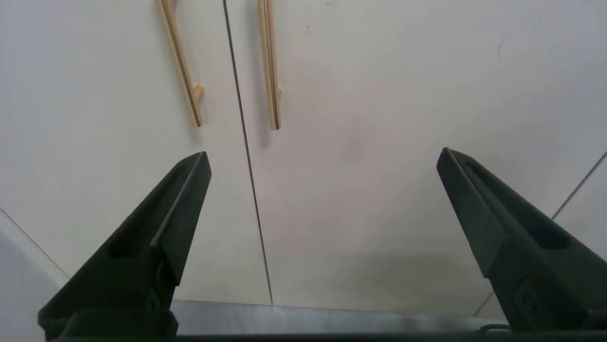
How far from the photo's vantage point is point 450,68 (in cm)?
28.3

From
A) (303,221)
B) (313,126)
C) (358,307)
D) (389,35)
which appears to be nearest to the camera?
(389,35)

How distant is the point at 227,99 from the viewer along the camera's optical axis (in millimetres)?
316

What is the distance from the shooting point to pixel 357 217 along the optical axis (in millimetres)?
437

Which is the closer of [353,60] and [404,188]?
[353,60]

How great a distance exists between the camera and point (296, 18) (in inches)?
10.19

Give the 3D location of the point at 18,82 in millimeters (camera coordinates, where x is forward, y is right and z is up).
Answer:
(311, -290, 93)

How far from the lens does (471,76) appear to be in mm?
287

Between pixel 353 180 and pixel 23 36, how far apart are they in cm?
36.1

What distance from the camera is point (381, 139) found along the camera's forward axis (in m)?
0.34

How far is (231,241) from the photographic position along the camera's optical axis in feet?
1.63

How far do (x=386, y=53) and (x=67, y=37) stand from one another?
0.29 metres

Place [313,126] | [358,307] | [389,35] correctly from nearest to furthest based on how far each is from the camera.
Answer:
[389,35] < [313,126] < [358,307]

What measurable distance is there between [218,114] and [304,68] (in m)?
0.11

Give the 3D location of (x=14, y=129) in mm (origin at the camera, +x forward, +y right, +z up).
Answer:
(354, -334, 51)

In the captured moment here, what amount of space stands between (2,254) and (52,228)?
12.7 centimetres

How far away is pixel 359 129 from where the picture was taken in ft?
1.10

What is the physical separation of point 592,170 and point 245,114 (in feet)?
1.33

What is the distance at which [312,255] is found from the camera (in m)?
0.51

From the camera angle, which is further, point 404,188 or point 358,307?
point 358,307

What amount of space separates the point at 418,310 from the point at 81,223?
0.65m

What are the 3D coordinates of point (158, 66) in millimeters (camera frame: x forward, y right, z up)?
(293, -138, 103)

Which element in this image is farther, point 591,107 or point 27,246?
point 27,246
